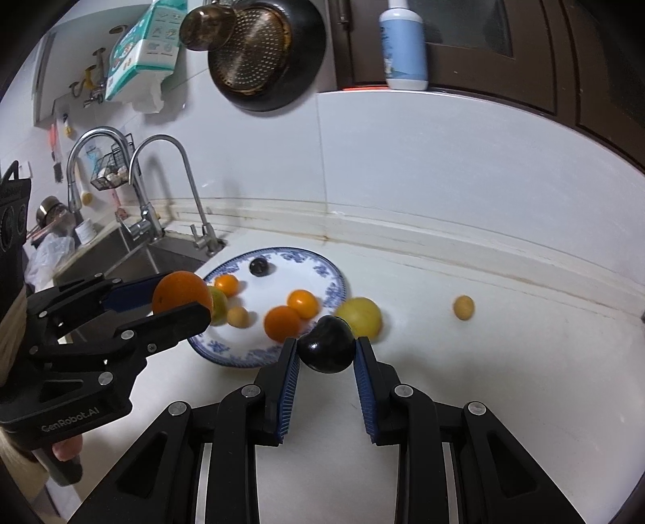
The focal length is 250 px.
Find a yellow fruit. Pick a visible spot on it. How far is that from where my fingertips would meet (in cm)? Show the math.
Where the fingertips would meet: pixel (328, 346), depth ~ 12.9 cm
Yellow fruit: pixel (361, 317), depth ~ 23.4 cm
Ahead = object depth - fingertip depth = 23.4 - 12.9 = 10.5 cm
Right of the fingertips ~ 3.3 cm
Down from the fingertips ~ 0.1 cm
Straight-line distance = sqrt(ahead**2 + right**2 + down**2) = sqrt(10.5**2 + 3.3**2 + 0.1**2) = 11.0 cm
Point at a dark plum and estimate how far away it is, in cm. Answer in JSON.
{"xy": [327, 351], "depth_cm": 10.7}
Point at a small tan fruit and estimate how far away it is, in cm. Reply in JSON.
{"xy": [464, 307], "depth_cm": 25.5}
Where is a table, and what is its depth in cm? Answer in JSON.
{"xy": [484, 363], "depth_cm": 21.4}
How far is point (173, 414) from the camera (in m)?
0.060
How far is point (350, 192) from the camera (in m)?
0.371
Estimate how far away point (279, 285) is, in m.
0.338
